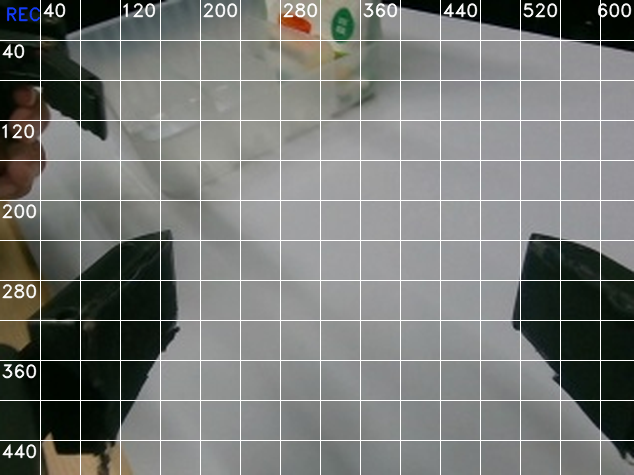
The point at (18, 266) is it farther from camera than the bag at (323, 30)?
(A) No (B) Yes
(A)
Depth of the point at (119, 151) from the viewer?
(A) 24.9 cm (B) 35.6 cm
(B)
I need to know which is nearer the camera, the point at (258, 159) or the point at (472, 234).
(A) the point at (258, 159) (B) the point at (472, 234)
(B)
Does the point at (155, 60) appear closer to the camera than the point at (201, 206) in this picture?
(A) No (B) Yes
(A)
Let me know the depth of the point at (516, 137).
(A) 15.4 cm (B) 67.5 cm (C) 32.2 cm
(C)
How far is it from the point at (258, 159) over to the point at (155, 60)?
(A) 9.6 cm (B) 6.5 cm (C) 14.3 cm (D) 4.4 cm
(C)
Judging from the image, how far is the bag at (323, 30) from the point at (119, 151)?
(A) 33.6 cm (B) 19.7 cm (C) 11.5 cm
(B)
